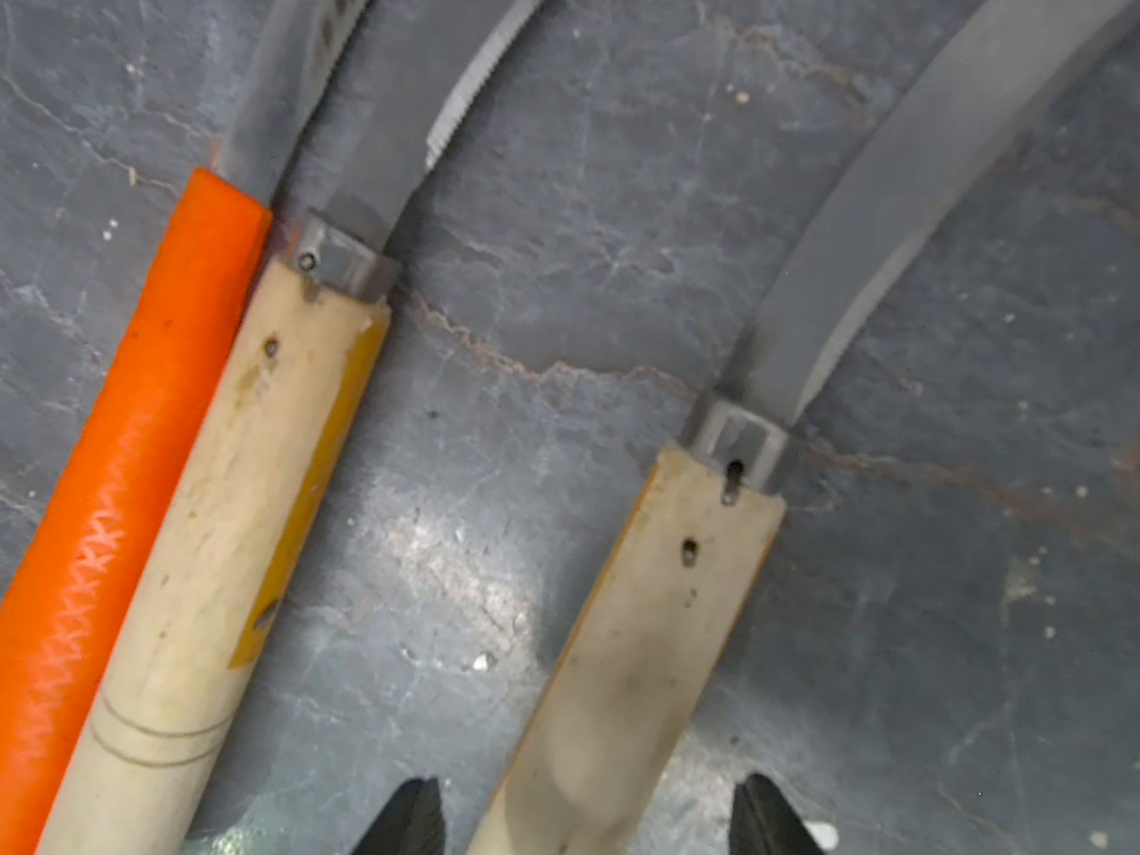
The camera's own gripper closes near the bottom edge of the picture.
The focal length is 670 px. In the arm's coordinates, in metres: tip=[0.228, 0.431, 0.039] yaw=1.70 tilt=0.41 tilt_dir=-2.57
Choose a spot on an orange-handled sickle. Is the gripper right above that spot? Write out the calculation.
Orange-handled sickle: at (85, 562)
Spot straight below the gripper: (598, 792)
Gap right in the picture ≈ -0.096 m
Gap up in the picture ≈ 0.026 m
Picture right, in the arm's axes = (cos(yaw), sin(yaw)) = (cos(1.70), sin(1.70)) = (-0.129, 0.992)
Picture up, in the arm's axes = (-sin(yaw), cos(yaw)) = (-0.992, -0.129)
Move = gap right × picture right + gap up × picture up = -0.096 × (-0.129, 0.992) + 0.026 × (-0.992, -0.129) = (-0.013, -0.099) m
New position = tip + move = (0.228, 0.431) + (-0.013, -0.099) = (0.215, 0.332) m
Length of the move = √((-0.013)² + (-0.099)²) = 0.100 m
Lined up (within 0.02 m)? 0.100 ≥ 0.02, so no
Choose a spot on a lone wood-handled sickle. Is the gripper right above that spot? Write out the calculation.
Lone wood-handled sickle: at (648, 623)
Spot straight below the gripper: (598, 792)
Gap right in the picture ≈ 0.006 m
Gap up in the picture ≈ 0.024 m
Picture right, in the arm's axes = (cos(yaw), sin(yaw)) = (cos(1.70), sin(1.70)) = (-0.129, 0.992)
Picture up, in the arm's axes = (-sin(yaw), cos(yaw)) = (-0.992, -0.129)
Move = gap right × picture right + gap up × picture up = 0.006 × (-0.129, 0.992) + 0.024 × (-0.992, -0.129) = (-0.025, 0.003) m
New position = tip + move = (0.228, 0.431) + (-0.025, 0.003) = (0.203, 0.434) m
Length of the move = √((-0.025)² + 0.003²) = 0.025 m
Lined up (within 0.02 m)? 0.025 ≥ 0.02, so no
